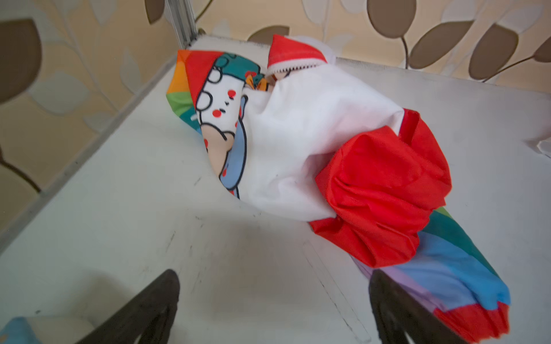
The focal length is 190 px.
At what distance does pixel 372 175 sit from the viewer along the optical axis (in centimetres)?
17.0

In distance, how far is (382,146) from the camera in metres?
0.15

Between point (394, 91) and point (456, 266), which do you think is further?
point (394, 91)

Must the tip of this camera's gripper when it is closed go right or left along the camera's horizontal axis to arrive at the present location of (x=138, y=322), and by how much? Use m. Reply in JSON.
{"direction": "left", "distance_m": 0.048}

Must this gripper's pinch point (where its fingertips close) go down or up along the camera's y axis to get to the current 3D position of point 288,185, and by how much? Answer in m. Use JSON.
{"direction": "up", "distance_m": 0.039}

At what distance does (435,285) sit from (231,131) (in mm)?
239

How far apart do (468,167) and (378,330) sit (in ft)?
0.98

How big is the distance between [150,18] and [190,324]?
0.48 m

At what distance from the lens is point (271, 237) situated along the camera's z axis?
20.3 centimetres

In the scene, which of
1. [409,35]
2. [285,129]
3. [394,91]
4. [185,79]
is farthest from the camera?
[409,35]

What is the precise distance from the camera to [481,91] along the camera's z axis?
1.212ft

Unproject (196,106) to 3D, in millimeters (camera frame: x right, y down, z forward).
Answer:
(-92, -71, 225)

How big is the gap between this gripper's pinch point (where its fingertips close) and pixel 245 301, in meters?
0.10

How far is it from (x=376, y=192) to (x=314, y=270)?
92 mm

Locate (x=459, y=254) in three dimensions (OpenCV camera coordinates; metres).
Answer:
(0.169, 0.071, 0.175)

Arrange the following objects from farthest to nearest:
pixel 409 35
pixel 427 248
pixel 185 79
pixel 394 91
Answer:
pixel 409 35 > pixel 394 91 > pixel 185 79 > pixel 427 248

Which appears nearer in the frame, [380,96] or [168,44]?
[380,96]

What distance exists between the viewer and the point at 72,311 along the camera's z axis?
0.534 ft

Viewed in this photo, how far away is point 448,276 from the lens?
167mm

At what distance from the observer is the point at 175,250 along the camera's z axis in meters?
0.19

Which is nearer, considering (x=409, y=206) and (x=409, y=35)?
(x=409, y=206)

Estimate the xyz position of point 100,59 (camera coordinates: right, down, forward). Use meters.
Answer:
(-0.270, -0.162, 0.298)

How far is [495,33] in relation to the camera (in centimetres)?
35.2

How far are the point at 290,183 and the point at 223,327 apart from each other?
127 millimetres

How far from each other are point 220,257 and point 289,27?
0.44 meters

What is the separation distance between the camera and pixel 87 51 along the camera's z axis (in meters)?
0.28

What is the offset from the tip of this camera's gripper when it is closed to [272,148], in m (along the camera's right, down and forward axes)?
(-0.001, -0.069, 0.070)
